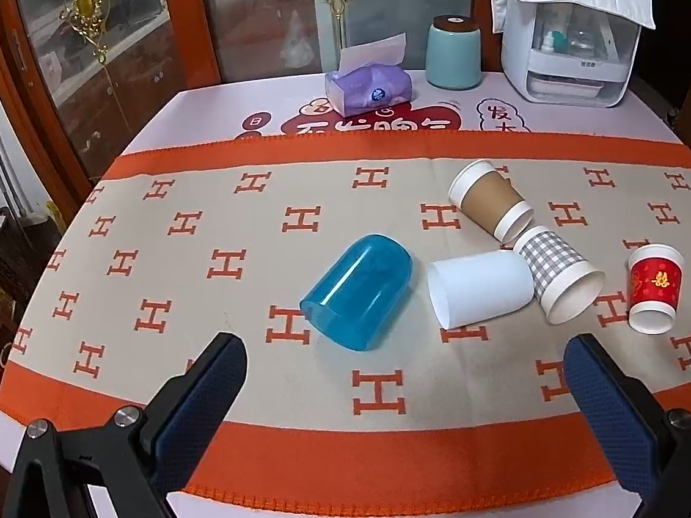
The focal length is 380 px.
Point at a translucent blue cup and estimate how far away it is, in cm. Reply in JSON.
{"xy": [364, 289], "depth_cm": 33.2}
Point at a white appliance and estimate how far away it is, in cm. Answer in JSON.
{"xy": [571, 16], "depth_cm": 55.6}
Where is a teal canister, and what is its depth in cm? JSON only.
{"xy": [456, 38], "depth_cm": 62.1}
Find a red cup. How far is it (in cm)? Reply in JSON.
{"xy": [655, 264], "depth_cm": 32.7}
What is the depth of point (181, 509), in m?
0.218
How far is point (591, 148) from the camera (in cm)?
56.8
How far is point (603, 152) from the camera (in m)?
0.562
